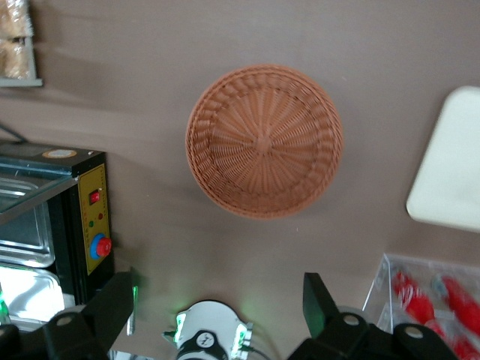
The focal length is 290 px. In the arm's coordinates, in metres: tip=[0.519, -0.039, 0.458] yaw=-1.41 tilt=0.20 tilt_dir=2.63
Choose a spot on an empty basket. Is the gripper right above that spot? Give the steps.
Empty basket: at (264, 141)
Going straight down, the gripper lands at: (261, 139)
Error right in the image ≈ 0.005 m
Error up in the image ≈ -0.003 m
Image right, in the arm's axes = (cos(yaw), sin(yaw)) = (cos(-1.41), sin(-1.41)) = (0.160, -0.987)
Image up, in the arm's axes = (-sin(yaw), cos(yaw)) = (0.987, 0.160)
Move = error right * image right + error up * image up = 0.005 * (0.160, -0.987) + (-0.003) * (0.987, 0.160) = (-0.002, -0.005) m
Target = tip + move = (0.519, -0.039) + (-0.002, -0.005) = (0.517, -0.044) m
Distance to move = sqrt((-0.002)^2 + (-0.005)^2) = 0.005 m
Lined up (within 0.02 m)? 0.005 < 0.02, so yes
